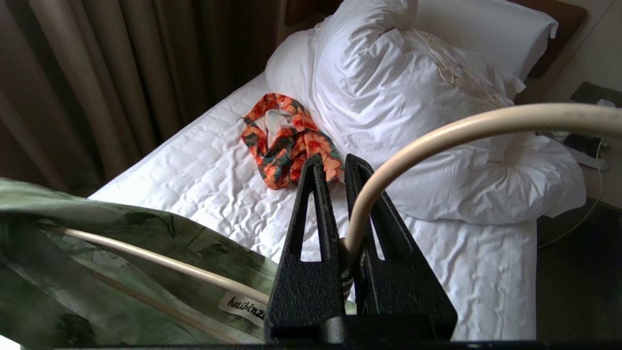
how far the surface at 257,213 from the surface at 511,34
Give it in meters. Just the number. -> 1.106
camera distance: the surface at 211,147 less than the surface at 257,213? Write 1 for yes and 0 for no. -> 0
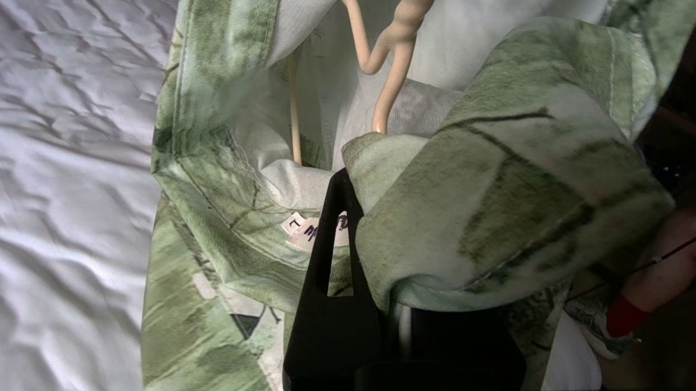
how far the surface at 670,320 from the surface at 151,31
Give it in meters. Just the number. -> 1.522
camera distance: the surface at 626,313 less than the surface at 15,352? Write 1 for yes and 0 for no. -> 0
